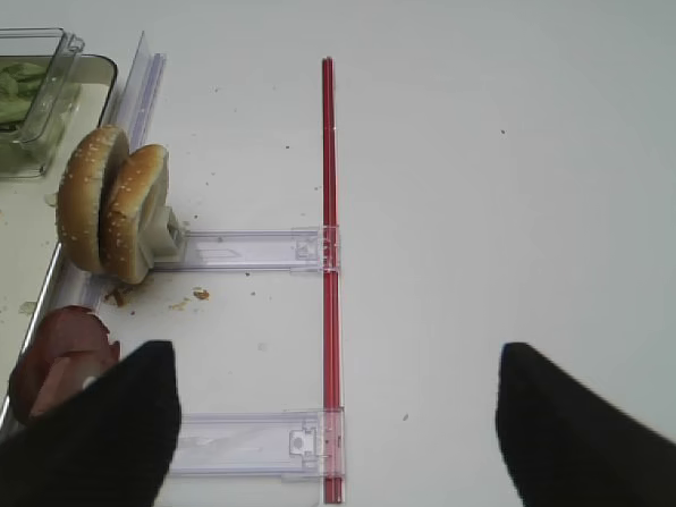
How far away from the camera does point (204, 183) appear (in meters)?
0.446

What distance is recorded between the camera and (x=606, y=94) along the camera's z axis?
51.3 cm

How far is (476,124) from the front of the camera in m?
0.489

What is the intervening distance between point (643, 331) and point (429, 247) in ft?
0.498

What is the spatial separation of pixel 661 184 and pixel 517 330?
0.193 m

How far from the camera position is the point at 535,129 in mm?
485

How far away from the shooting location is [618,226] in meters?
0.425

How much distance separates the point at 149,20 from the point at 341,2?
0.204 metres

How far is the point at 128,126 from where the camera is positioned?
0.478m

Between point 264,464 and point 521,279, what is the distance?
213 mm

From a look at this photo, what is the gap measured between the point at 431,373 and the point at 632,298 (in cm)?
15.5

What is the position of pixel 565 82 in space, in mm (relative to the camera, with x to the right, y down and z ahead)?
(216, -163, 523)

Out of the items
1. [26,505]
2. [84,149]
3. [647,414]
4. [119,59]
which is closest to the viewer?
[26,505]

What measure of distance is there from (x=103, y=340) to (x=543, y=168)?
0.357 metres

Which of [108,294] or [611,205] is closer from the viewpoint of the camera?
[108,294]

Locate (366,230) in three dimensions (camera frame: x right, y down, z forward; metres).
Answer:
(0.022, -0.017, 0.420)

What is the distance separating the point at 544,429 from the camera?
0.318ft

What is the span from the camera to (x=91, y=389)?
0.314 ft

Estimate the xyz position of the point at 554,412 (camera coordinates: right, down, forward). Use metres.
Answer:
(0.036, 0.026, 0.093)

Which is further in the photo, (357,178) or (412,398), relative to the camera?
(357,178)

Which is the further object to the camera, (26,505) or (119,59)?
(119,59)

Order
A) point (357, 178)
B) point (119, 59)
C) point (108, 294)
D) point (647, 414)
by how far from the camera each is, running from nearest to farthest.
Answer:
point (647, 414) < point (108, 294) < point (357, 178) < point (119, 59)

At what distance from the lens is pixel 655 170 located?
45.9 centimetres
